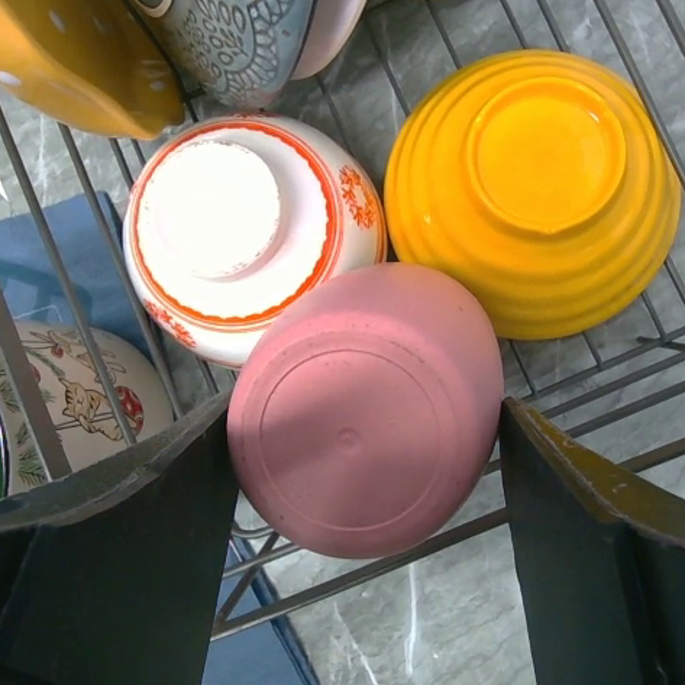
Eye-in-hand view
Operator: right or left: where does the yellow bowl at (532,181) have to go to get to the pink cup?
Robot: left
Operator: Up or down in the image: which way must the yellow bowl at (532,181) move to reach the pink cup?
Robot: down
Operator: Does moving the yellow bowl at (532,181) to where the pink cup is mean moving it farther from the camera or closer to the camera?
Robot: closer
